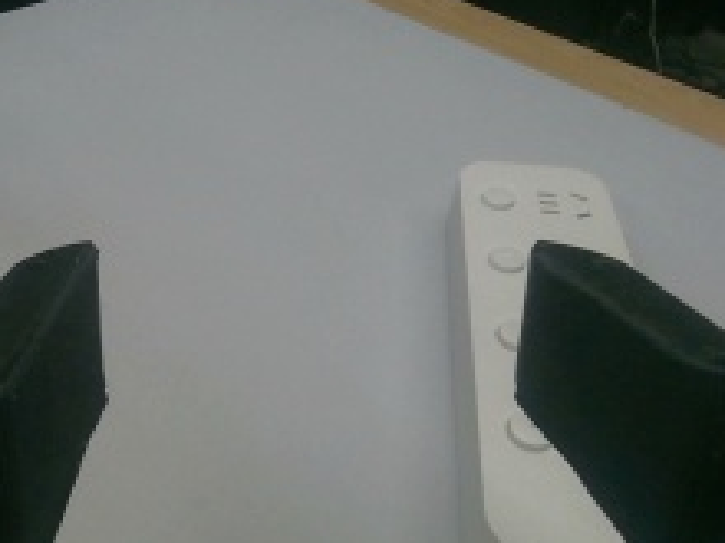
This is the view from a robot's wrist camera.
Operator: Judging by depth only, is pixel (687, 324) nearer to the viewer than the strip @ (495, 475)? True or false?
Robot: True
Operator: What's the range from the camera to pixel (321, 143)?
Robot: About 42.1 cm
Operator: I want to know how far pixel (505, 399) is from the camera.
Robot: About 25.2 cm
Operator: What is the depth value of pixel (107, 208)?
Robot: About 35.5 cm
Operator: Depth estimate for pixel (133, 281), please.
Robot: About 31.8 cm
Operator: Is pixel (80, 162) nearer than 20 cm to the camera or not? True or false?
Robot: False
